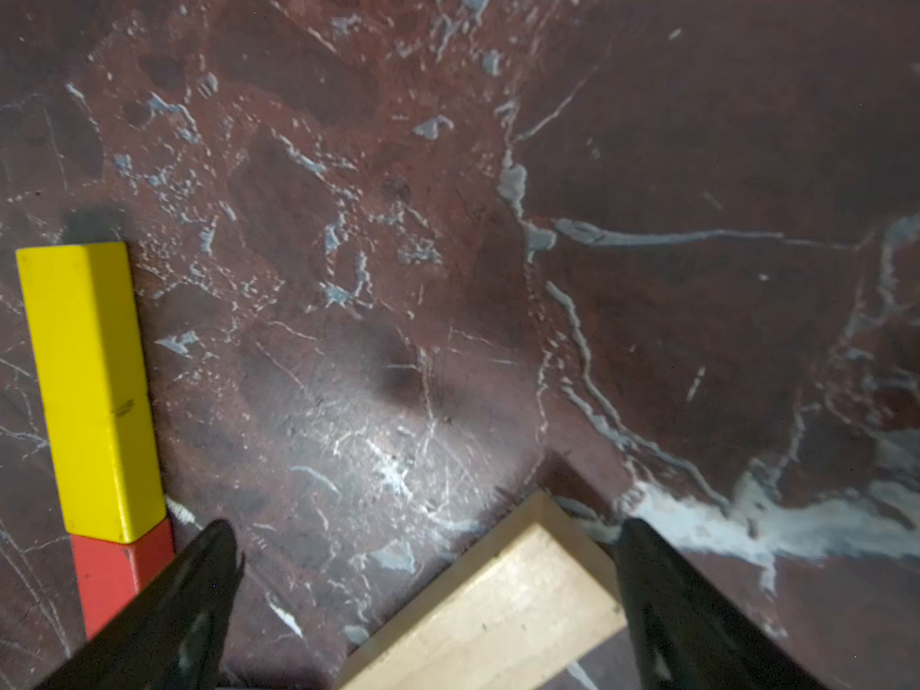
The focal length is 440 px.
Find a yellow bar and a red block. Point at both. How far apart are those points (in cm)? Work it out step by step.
Yellow bar: at (76, 279), depth: about 13.3 cm
Red block: at (115, 570), depth: about 14.6 cm
Difference across the image: about 8.9 cm
Depth difference = 14.6 - 13.3 = 1.3 cm
Straight-line distance = sqrt(difference across the image^2 + depth difference^2) = sqrt(8.9^2 + 1.3^2) = 9.0 cm
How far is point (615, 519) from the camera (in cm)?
11.3
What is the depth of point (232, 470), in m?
0.146
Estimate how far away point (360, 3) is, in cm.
11.3
